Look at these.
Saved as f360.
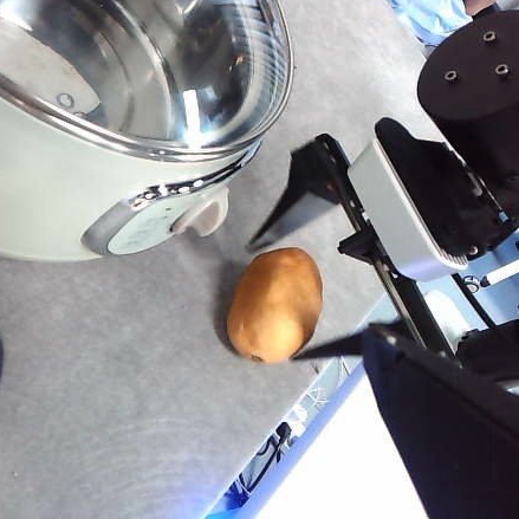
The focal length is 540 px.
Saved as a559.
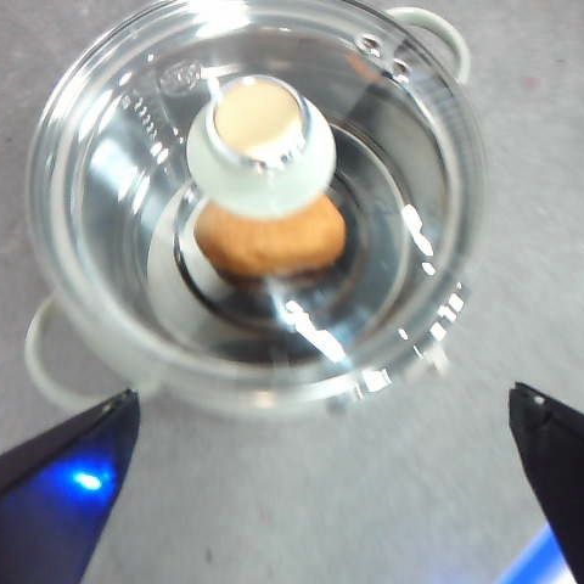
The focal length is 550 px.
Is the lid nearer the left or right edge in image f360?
left
